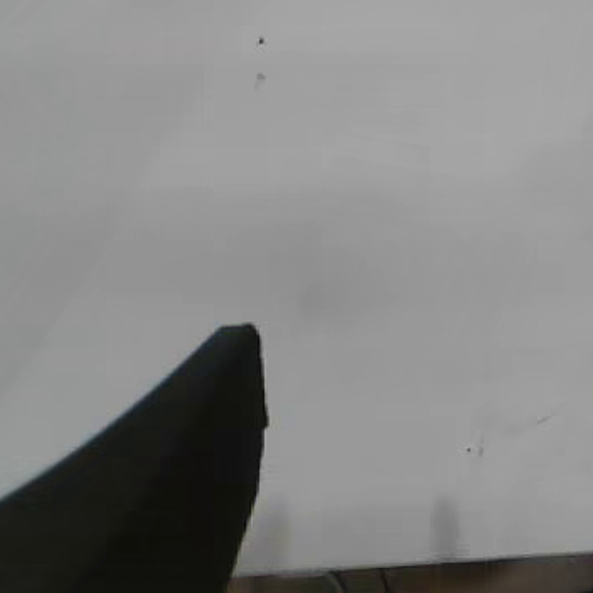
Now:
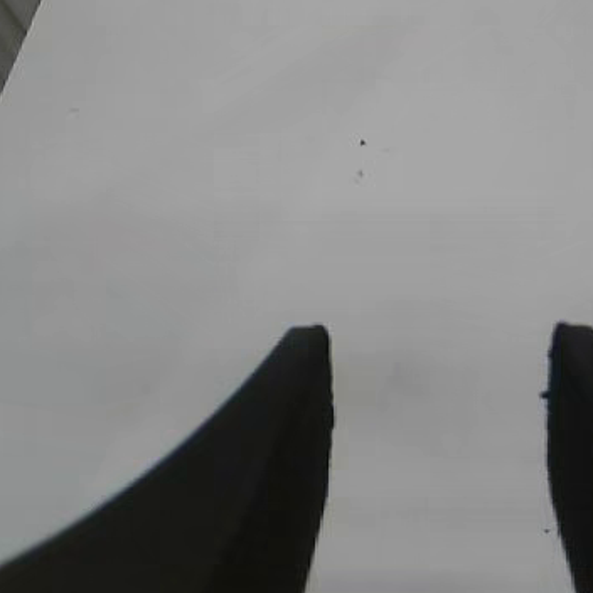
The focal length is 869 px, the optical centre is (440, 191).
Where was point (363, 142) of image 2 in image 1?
[260, 42]
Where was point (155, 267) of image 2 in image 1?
[33, 187]
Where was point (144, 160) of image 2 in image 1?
[10, 64]
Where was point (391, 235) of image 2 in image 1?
[295, 142]
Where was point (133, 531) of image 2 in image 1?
on the gripper
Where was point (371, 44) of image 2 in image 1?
out of view
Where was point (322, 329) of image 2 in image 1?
on the gripper
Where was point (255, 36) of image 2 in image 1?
out of view
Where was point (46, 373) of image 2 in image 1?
out of view
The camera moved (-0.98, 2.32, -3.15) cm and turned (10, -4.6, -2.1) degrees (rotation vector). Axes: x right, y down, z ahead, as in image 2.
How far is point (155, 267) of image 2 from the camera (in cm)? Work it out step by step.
In image 1: (33, 187)
Lens distortion: small
Without the rotation = (33, 187) rotated by (-10, 4.6, 2.1) degrees = (108, 324)
Parallax in y = 324 − 267 = 57 px
Pixels from centre = 324 − 191 = 133 px
Depth = (focal length × move down − pixels from centre × move ahead) / parallax = (869 × 2.32 − 133 × (-3.15)) / 57 = (2016.08 − (-418.95)) / 57 = 2435.03 / 57 = 42.7 cm
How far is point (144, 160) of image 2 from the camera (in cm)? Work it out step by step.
In image 1: (10, 64)
Lens distortion: small
Without the rotation = (10, 64) rotated by (-10, 4.6, 2.1) degrees = (100, 205)
Parallax in y = 205 − 160 = 45 px
Pixels from centre = 205 − 191 = 14 px
Depth = (focal length × move down − pixels from centre × move ahead) / parallax = (869 × 2.32 − 14 × (-3.15)) / 45 = (2016.08 − (-44.1)) / 45 = 2060.18 / 45 = 45.8 cm
